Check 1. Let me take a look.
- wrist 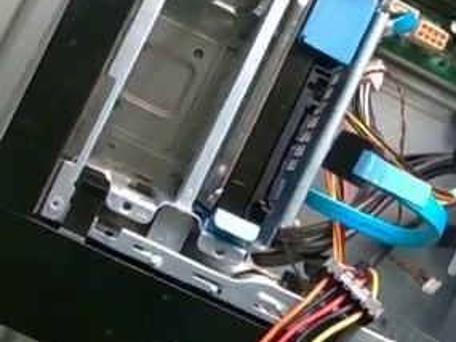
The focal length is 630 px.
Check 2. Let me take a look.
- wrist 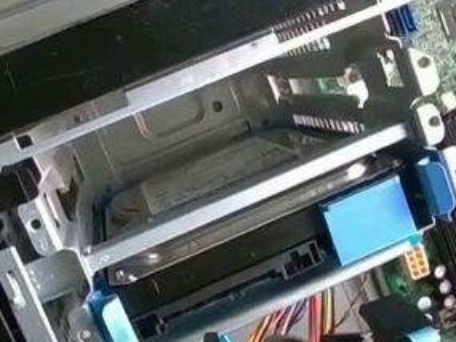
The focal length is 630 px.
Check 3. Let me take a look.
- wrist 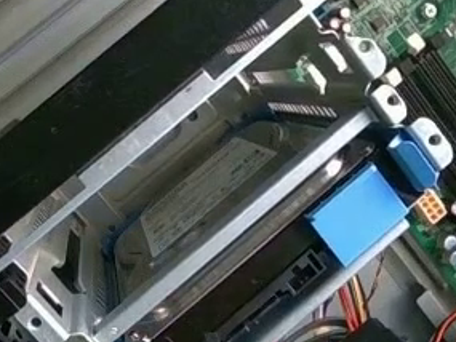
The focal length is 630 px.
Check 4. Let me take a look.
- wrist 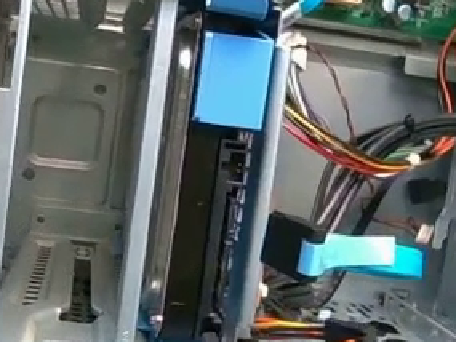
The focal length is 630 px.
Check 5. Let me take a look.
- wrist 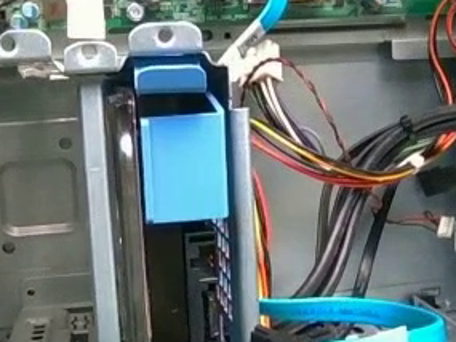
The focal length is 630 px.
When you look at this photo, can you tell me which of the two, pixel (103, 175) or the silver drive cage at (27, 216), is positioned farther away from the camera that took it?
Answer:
The silver drive cage at (27, 216).
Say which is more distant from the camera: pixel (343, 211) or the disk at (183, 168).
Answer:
Pixel (343, 211).
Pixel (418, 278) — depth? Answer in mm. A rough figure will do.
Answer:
About 354 millimetres.
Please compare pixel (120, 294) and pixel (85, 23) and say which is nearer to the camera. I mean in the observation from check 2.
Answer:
Pixel (85, 23).
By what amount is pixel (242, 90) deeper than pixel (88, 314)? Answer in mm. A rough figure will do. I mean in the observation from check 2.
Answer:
About 160 millimetres.
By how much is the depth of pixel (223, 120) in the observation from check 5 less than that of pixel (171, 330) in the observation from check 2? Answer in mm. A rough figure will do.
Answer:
47 millimetres.
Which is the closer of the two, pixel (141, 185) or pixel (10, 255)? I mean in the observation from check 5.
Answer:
Pixel (141, 185).
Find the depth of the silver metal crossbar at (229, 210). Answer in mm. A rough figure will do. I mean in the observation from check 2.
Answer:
About 196 millimetres.
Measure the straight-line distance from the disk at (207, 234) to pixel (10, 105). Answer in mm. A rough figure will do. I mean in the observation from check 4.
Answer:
About 69 millimetres.
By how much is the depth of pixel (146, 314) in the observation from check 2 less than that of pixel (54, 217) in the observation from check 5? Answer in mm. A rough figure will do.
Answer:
112 millimetres.
